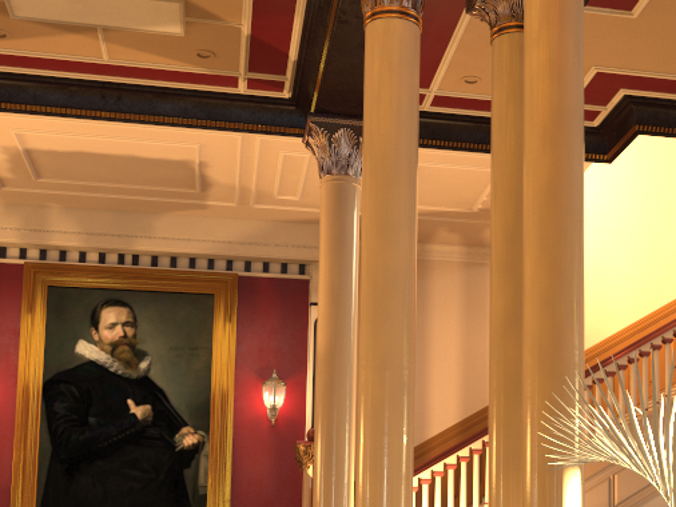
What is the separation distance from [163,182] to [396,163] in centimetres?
699

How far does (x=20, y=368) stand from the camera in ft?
48.5

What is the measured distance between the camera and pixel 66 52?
10.5 m

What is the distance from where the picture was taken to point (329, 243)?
10.5 meters

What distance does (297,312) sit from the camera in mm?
15363

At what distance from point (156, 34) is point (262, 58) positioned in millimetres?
873

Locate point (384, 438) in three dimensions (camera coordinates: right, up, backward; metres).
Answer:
(0.28, -1.09, -6.90)

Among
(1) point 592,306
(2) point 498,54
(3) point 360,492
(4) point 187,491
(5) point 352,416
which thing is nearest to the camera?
(3) point 360,492

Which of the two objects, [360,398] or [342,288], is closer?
[360,398]

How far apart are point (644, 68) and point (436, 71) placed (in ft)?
5.92

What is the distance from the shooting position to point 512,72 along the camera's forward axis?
7620mm

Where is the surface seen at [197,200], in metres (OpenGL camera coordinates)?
(-1.64, 0.59, -14.54)

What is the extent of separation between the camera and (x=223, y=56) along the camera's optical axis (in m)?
10.4

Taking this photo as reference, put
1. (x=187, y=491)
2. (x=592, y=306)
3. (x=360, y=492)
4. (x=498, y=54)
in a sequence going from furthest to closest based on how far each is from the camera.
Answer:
1. (x=592, y=306)
2. (x=187, y=491)
3. (x=498, y=54)
4. (x=360, y=492)

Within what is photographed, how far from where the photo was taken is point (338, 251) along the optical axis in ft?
34.4

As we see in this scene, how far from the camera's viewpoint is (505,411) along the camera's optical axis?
7.04 m

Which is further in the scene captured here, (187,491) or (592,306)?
(592,306)

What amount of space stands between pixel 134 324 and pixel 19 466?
2.17 metres

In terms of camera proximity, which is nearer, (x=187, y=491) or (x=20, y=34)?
(x=20, y=34)

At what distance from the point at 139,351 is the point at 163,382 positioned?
0.48 metres

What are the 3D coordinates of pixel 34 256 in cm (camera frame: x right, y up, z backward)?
(-368, -10, -1526)

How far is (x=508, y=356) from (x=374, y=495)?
1.19m

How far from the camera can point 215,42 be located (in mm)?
10143
